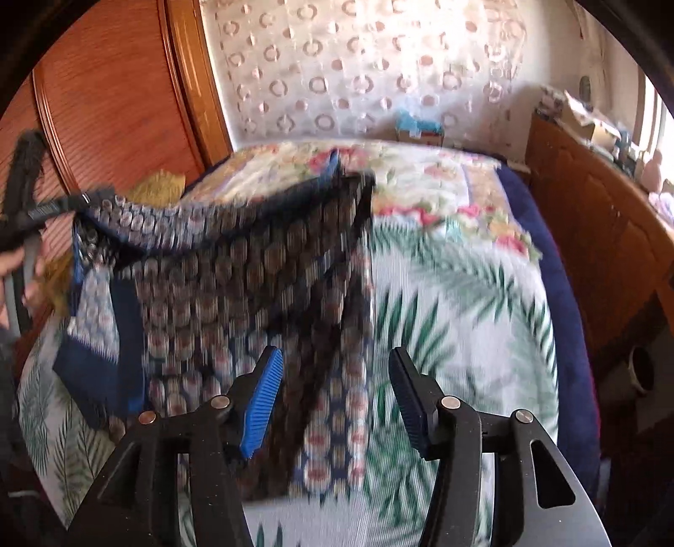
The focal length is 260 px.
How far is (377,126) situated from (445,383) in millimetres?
1927

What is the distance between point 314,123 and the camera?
172.4 centimetres

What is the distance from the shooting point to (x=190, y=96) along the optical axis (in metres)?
0.883

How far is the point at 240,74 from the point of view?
145.2 cm

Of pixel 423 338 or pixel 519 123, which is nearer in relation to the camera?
pixel 423 338

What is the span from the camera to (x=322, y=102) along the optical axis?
1577mm

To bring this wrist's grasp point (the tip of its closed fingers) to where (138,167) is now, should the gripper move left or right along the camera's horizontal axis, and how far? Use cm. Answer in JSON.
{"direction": "left", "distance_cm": 80.9}

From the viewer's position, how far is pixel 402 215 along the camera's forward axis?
775 mm

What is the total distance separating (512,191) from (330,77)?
1.433 m

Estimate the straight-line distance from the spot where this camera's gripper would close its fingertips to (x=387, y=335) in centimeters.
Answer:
11.1

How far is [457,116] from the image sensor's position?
139.7 cm

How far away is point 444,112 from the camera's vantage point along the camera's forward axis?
1.414 meters

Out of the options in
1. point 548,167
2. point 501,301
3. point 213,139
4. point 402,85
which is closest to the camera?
point 501,301

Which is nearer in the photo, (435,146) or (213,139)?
(435,146)

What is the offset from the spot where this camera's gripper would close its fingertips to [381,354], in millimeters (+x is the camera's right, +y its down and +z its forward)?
(37, 20, 91)

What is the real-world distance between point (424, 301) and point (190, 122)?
1.366 m

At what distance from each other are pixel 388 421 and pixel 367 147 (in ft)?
4.150

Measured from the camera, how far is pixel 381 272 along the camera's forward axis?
27.9 cm

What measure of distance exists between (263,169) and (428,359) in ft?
3.739

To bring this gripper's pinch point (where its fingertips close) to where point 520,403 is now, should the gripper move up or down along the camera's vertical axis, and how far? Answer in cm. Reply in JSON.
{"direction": "down", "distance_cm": 6.3}

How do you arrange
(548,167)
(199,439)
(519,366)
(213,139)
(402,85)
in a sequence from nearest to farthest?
(199,439)
(519,366)
(548,167)
(402,85)
(213,139)

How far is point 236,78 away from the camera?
1.484 m

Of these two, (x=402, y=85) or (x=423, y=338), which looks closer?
(x=423, y=338)

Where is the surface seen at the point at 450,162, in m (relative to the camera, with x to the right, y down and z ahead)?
(0.525, -0.580, 1.027)

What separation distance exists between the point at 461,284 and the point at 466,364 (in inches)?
3.61

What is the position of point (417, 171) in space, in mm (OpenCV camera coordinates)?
(330, -476, 966)

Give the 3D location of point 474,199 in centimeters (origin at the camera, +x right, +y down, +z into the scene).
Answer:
(49.5, -32.1, 81.9)
